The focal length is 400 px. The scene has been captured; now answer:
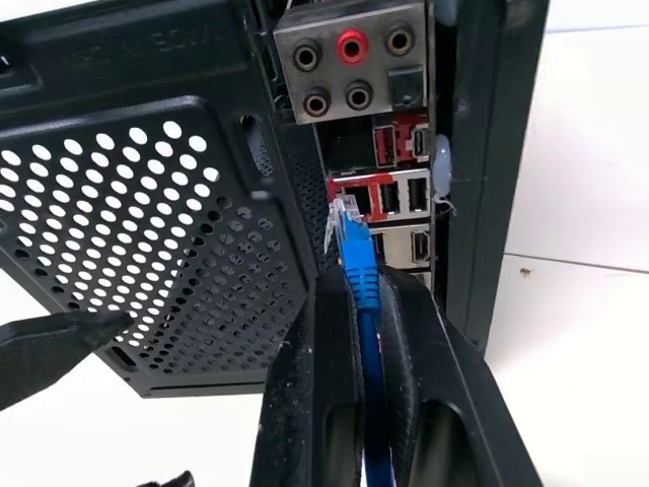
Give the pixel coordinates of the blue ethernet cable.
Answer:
(357, 266)

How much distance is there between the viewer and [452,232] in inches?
5.48

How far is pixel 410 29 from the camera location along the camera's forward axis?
9.7 centimetres

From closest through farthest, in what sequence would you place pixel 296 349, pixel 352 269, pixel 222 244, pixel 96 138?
1. pixel 296 349
2. pixel 352 269
3. pixel 96 138
4. pixel 222 244

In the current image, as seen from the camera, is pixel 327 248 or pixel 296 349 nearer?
pixel 296 349

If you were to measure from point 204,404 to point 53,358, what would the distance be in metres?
0.107

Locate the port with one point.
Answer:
[362, 199]

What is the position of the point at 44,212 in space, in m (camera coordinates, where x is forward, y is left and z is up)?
(0.135, 0.093, 0.010)

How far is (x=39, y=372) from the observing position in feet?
0.446

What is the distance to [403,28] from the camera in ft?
0.312

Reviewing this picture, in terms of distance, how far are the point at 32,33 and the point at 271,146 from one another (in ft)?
0.208

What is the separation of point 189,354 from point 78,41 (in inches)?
5.74

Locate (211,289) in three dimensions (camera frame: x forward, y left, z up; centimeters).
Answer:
(16.3, 4.4, -1.9)

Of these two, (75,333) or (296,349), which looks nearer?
(296,349)

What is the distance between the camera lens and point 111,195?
0.425ft

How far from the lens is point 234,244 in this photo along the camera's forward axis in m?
0.144

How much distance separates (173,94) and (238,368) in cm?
14.4

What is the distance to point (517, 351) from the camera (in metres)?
0.208

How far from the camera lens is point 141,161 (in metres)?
0.120
